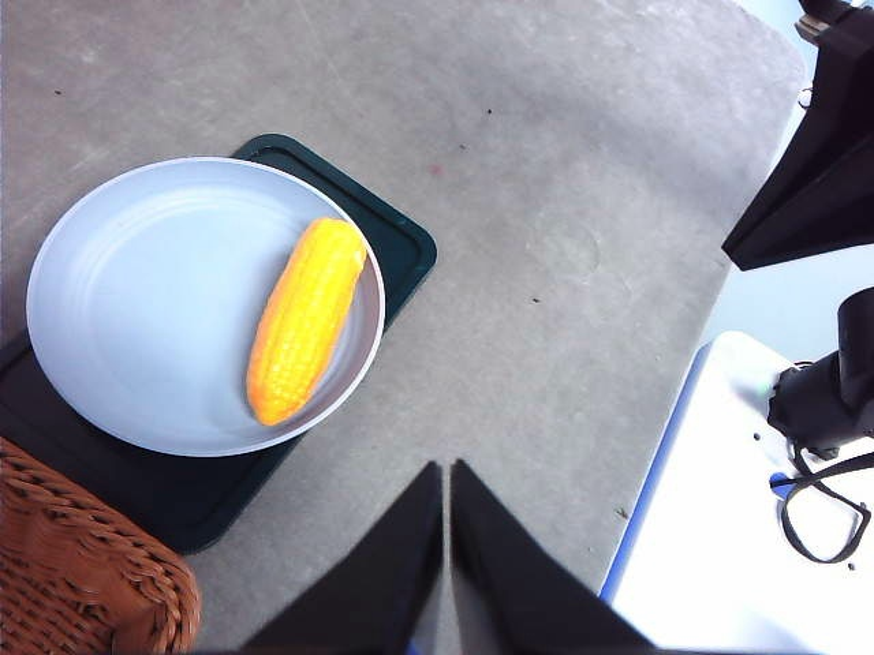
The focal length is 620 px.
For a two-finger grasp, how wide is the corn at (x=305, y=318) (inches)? My estimate is 1.9 in.
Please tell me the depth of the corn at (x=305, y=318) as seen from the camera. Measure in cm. It's about 37.9 cm away.
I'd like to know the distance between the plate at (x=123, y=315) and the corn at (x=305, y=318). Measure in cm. approx 11.2 cm
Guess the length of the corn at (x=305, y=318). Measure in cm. 14.2 cm end to end.
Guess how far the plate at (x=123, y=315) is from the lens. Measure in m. About 0.384 m from the camera.
